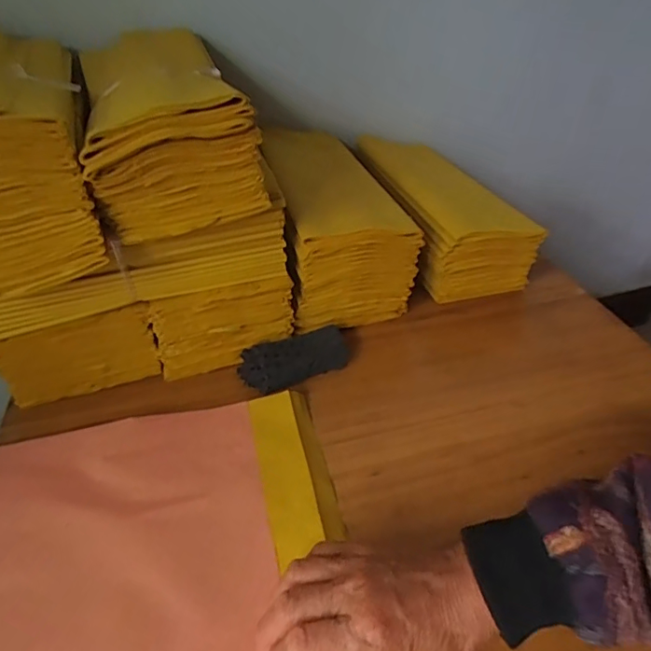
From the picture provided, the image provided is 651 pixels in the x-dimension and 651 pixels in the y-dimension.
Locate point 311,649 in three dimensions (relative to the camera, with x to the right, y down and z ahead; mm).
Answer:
(-7, 172, 275)

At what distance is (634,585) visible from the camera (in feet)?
0.875

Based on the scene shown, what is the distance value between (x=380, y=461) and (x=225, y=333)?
0.207 metres

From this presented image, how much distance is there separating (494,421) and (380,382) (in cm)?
11.7

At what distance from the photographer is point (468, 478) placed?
1.433 ft

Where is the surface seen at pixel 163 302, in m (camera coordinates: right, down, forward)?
(-0.159, -0.022, 0.509)

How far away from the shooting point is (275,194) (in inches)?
19.52

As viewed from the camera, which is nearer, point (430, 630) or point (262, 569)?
point (430, 630)

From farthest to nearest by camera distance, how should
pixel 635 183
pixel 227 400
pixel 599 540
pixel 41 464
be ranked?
pixel 635 183, pixel 227 400, pixel 41 464, pixel 599 540

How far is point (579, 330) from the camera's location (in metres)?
0.584

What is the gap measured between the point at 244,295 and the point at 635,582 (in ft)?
1.268

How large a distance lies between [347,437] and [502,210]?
353mm

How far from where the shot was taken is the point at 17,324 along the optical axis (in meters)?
0.476

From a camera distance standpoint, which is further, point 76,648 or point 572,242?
point 572,242

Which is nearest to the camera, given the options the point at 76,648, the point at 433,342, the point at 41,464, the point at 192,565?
the point at 76,648

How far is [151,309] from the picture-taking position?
507 mm

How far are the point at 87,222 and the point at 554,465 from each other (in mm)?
438

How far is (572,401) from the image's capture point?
501mm

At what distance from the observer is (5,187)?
38.0cm

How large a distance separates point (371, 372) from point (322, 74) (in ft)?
1.323

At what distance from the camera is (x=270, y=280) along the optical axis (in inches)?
21.02

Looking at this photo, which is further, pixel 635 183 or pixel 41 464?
pixel 635 183

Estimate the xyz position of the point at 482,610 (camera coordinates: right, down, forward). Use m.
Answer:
(0.088, 0.159, 0.290)
